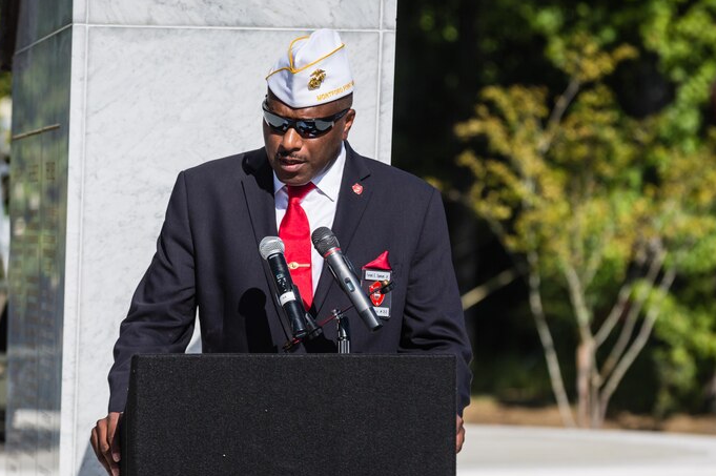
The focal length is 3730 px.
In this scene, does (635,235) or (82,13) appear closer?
(82,13)

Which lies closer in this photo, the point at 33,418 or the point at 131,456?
the point at 131,456

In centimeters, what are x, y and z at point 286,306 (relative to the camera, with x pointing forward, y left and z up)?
(783, 15, -14)

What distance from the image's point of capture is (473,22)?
54.3m

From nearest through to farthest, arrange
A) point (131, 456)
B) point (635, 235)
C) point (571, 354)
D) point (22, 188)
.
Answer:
point (131, 456)
point (22, 188)
point (635, 235)
point (571, 354)

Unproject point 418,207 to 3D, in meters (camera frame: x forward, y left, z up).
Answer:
(8.81, -0.14, 0.07)

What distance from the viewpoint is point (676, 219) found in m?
41.3

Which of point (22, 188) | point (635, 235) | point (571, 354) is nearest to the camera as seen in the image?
point (22, 188)

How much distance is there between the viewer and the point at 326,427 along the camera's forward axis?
7.64 meters

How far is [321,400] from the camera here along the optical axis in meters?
7.63

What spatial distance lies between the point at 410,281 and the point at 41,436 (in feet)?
9.11

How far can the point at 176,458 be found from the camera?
757 centimetres

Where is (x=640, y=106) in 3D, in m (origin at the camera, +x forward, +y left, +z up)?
(49.18, -3.73, 1.73)

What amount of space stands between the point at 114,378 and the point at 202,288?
0.47 meters

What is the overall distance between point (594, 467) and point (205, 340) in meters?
10.9

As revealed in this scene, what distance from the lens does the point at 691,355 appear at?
48370mm

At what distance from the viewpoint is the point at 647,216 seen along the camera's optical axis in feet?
136

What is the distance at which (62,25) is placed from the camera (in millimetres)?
10761

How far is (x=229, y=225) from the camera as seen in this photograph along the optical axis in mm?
8662

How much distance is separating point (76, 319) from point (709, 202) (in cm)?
3096

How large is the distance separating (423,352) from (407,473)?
0.78 meters

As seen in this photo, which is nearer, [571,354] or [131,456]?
[131,456]

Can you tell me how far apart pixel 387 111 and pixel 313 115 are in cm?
221
